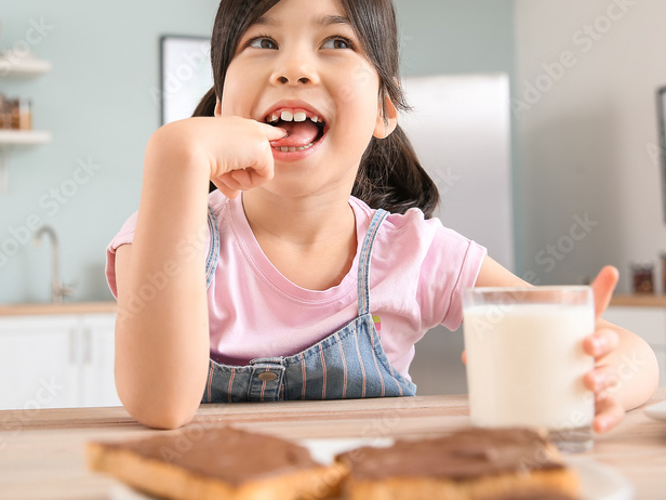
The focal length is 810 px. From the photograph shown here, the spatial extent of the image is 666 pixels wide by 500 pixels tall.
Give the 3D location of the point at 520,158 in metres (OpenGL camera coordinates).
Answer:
(1.04, 0.51, -4.61)

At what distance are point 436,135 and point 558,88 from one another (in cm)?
89

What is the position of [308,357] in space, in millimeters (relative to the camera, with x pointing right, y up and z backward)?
(-35, -150, -1140)

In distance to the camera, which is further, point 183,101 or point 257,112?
point 183,101

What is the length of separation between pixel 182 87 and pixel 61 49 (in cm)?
59

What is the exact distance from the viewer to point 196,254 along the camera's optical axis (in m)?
0.85

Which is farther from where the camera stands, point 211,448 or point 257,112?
point 257,112

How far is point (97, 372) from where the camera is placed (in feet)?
10.3

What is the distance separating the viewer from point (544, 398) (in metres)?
0.65

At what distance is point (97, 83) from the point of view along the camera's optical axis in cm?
376

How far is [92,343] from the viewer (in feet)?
10.2

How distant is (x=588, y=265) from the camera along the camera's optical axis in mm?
4241

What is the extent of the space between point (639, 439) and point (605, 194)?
3.52 m

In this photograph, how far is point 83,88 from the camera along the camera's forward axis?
375cm

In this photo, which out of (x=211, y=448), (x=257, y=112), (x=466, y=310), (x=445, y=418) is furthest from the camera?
(x=257, y=112)

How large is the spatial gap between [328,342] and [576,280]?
3.40 m

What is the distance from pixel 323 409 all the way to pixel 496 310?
30cm

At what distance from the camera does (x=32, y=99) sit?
12.0ft

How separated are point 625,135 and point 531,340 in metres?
3.54

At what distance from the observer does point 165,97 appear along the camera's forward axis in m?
3.86

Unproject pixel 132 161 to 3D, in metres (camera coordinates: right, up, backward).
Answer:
(-0.96, 0.42, -3.83)

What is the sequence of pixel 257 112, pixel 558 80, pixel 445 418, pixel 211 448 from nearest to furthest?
1. pixel 211 448
2. pixel 445 418
3. pixel 257 112
4. pixel 558 80

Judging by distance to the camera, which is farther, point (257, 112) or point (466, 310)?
point (257, 112)
